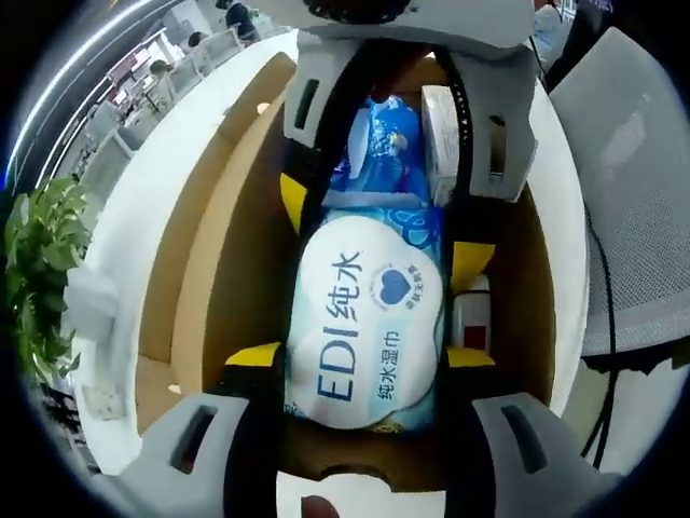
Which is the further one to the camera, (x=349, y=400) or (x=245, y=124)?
(x=245, y=124)

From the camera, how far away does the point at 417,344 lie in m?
0.10

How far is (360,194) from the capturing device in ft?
0.46

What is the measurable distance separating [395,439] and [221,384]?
8.6 cm

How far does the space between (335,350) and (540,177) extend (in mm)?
259

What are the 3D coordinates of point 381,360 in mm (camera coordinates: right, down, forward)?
(12, 49, 95)

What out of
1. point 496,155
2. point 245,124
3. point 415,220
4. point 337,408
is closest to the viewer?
point 496,155

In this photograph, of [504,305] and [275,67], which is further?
[275,67]

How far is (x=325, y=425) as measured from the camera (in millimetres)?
92

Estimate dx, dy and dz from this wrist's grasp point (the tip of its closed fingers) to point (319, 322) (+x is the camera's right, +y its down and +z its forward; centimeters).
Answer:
(-1.4, -1.6, -1.8)

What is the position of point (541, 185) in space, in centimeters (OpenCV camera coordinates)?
(19.9, -7.0, 17.6)

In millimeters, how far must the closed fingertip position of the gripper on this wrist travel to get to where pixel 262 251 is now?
72

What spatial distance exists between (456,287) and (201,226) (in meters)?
0.25

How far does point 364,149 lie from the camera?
147 mm

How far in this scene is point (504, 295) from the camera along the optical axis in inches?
4.40

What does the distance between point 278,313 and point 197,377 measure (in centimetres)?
6.8

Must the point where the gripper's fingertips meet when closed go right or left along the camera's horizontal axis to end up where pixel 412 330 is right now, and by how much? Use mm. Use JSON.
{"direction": "right", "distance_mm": 29}

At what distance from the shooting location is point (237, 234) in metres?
0.11

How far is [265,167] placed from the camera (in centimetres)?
13.2

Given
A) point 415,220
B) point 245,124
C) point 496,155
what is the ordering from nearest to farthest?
point 496,155 → point 415,220 → point 245,124

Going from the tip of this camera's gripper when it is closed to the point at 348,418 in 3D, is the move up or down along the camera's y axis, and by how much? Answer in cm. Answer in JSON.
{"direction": "down", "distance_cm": 3.0}

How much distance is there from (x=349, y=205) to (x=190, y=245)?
0.615ft

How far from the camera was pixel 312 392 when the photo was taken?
0.10m

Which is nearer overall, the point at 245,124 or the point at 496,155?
the point at 496,155

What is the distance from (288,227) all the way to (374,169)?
0.225 feet

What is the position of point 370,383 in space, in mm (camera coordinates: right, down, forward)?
(7, 61, 92)

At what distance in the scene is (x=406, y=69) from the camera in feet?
0.30
